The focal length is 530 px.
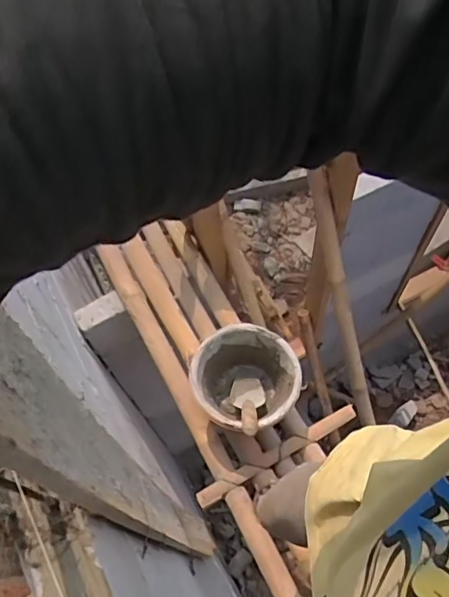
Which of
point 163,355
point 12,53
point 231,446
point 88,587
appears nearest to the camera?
point 12,53

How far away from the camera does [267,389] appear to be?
142.0 centimetres

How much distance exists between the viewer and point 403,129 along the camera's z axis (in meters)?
0.17

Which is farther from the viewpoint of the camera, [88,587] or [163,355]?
[163,355]

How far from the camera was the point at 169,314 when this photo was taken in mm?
1538

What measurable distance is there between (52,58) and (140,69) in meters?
0.02

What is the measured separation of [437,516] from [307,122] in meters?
0.22

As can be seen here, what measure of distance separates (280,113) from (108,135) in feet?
0.18

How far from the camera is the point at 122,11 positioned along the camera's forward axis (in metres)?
0.13

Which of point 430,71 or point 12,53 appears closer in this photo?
point 12,53

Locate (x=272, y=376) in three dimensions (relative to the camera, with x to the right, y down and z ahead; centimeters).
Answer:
(13.1, 21.7, 140.2)

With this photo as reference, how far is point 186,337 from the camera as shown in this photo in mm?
1536

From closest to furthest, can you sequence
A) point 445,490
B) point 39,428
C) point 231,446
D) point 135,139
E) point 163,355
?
point 135,139 → point 445,490 → point 39,428 → point 231,446 → point 163,355

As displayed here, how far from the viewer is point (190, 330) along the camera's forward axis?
155.8 cm

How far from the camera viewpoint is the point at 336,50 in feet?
0.53

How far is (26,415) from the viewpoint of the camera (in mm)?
406

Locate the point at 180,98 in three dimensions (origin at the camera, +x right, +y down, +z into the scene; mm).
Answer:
(-11, -50, 146)

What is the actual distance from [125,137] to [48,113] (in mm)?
20

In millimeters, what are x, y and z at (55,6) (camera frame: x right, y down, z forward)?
(-37, -62, 129)

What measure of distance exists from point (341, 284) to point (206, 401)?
2.620ft

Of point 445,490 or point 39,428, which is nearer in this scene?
point 445,490

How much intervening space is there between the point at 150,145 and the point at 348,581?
13.00 inches

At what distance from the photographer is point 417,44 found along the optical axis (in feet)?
0.51
